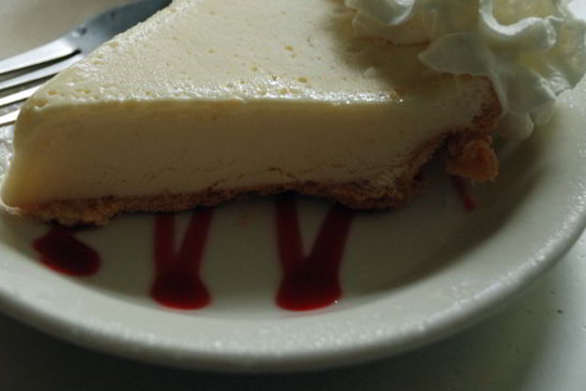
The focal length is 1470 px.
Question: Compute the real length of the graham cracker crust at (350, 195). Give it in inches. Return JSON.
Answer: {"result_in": 4.5}

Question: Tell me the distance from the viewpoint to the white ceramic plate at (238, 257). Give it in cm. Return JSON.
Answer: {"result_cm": 33.8}

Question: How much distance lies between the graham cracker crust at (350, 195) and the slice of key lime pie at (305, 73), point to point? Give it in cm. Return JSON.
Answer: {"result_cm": 3.2}

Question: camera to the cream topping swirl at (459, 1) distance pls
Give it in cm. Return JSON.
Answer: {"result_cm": 34.5}

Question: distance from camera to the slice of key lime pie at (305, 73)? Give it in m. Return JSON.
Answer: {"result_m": 0.345}

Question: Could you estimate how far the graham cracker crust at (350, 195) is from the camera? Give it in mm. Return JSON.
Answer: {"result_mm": 352}

